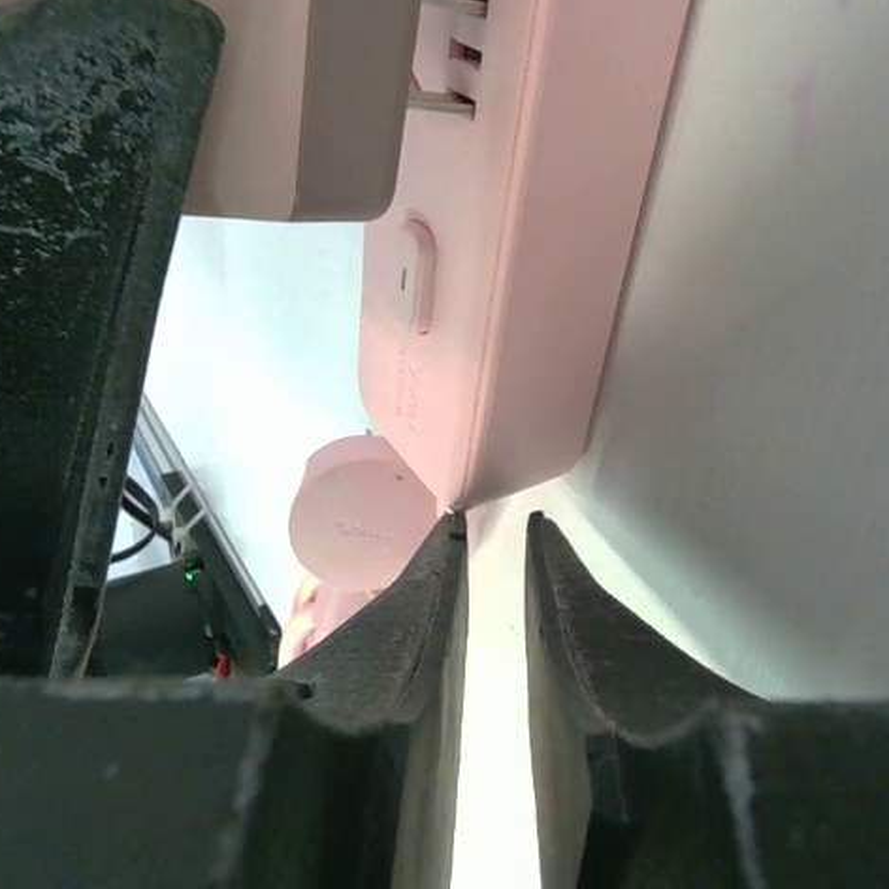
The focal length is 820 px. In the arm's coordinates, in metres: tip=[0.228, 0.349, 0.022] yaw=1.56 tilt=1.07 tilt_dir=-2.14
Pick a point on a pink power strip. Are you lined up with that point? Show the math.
Pink power strip: at (501, 234)
Where the gripper would land if lowered vertically: (571, 505)
Gap right in the image ≈ 0.012 m (measured in the arm's xy plane; from this camera angle, the point appears left of the landing spot)
Gap up in the image ≈ 0.056 m
Image right, in the arm's axes = (cos(yaw), sin(yaw)) = (cos(1.56), sin(1.56)) = (0.011, 1.000)
Image up, in the arm's axes = (-sin(yaw), cos(yaw)) = (-1.000, 0.011)
Move = gap right × image right + gap up × image up = 0.012 × (0.011, 1.000) + 0.056 × (-1.000, 0.011) = (-0.056, 0.013) m
Goal = tip + move = (0.228, 0.349) + (-0.056, 0.013) = (0.172, 0.362) m
Distance to move = √((-0.056)² + 0.013²) = 0.057 m
Lined up (within 0.02 m)? 0.057 ≥ 0.02, so no
